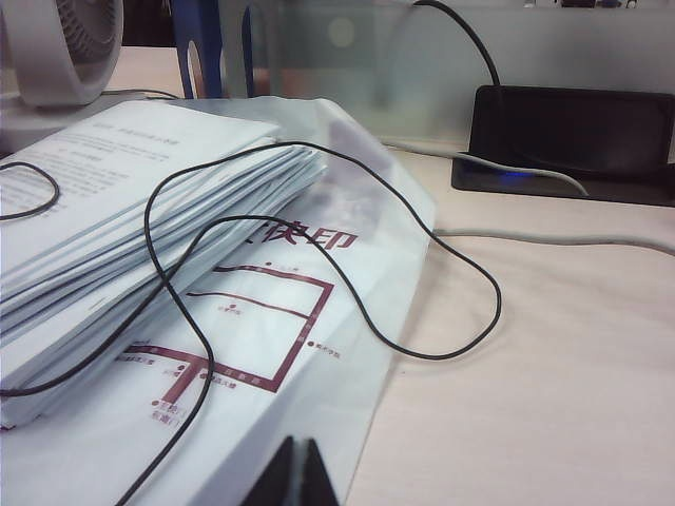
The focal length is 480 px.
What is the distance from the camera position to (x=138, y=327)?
277 mm

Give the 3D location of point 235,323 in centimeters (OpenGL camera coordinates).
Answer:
(-6.8, -4.2, -29.5)

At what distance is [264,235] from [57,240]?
141 mm

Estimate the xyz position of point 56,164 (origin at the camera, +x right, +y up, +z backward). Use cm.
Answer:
(-22.3, 6.9, -37.0)

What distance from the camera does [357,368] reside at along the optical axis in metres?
0.286

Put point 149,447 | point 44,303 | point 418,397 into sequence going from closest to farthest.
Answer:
point 149,447
point 44,303
point 418,397

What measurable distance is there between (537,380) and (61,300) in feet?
0.901

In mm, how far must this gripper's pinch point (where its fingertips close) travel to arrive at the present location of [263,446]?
157

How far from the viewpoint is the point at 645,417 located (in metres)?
0.270

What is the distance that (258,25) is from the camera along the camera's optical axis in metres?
0.594

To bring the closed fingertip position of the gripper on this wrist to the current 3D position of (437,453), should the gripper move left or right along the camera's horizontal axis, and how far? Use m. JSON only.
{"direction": "right", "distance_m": 0.057}

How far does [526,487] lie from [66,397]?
234 millimetres

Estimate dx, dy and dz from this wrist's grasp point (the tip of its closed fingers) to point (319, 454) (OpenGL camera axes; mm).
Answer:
(-5, -64, -149)

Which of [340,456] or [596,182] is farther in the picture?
[596,182]

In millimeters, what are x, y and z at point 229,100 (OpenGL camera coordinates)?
(-125, 164, -512)

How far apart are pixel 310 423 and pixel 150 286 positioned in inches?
4.81

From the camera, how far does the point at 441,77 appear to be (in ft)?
1.987

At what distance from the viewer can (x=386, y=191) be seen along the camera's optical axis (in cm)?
40.5

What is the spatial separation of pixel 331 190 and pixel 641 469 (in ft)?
1.002

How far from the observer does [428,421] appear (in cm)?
27.0

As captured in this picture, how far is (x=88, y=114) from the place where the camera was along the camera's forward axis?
22.88 inches

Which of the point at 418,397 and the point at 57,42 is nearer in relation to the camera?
the point at 418,397

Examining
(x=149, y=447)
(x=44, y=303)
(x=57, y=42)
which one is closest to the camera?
(x=149, y=447)

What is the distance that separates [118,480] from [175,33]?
459 millimetres

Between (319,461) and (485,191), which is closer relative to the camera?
(319,461)

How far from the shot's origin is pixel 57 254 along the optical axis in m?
0.261

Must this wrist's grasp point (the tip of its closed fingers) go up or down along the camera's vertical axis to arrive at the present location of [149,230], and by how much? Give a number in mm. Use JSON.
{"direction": "up", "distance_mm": 52}
